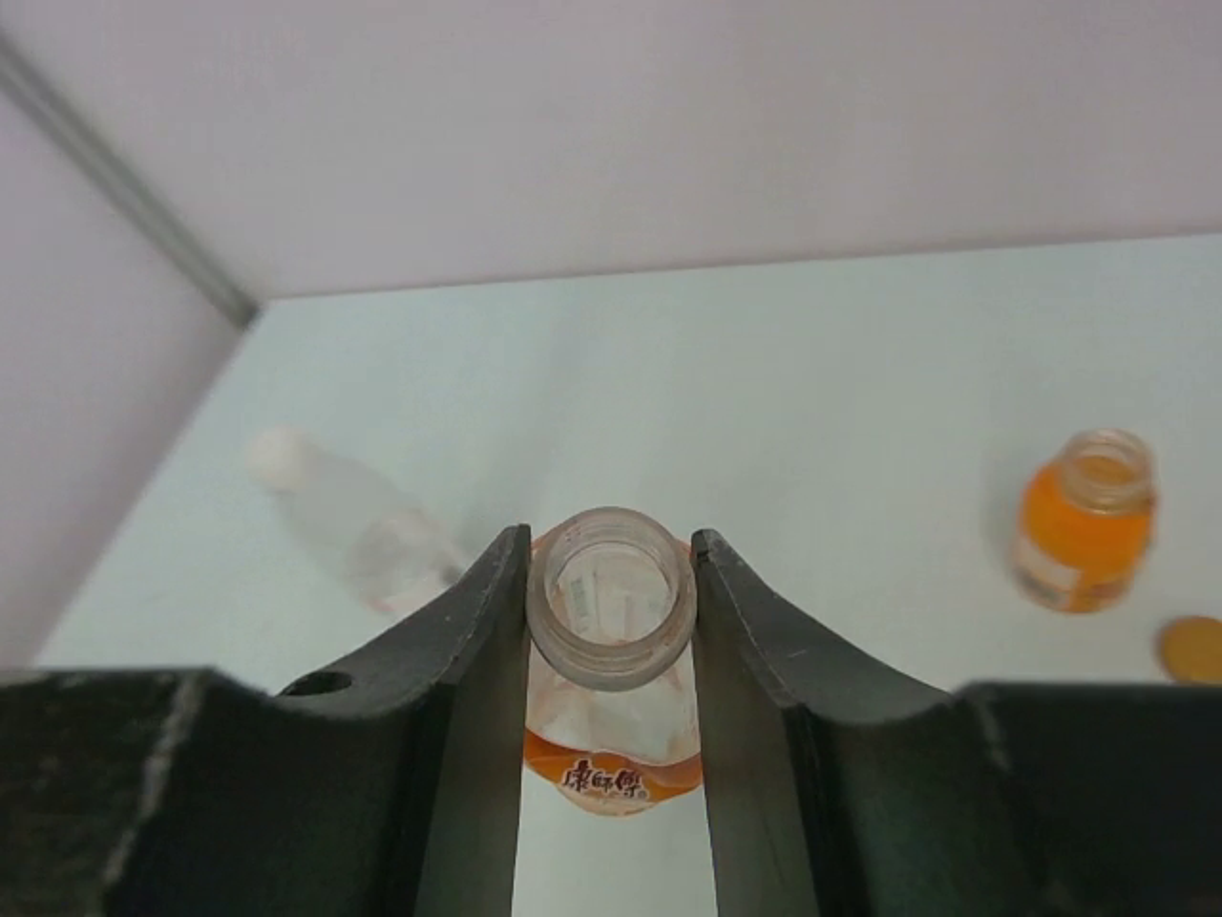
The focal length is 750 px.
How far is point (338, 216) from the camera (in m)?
0.757
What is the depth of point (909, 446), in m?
0.510
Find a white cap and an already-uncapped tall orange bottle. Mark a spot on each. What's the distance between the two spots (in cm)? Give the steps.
White cap: pixel (281, 457), depth ≈ 36.5 cm
Already-uncapped tall orange bottle: pixel (1089, 505), depth ≈ 35.4 cm
Difference across the image ≈ 39.1 cm
Depth difference = 36.5 - 35.4 = 1.1 cm
Total distance = √(difference across the image² + depth difference²) = √(39.1² + 1.1²) = 39.1 cm
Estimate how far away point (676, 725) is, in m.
0.146
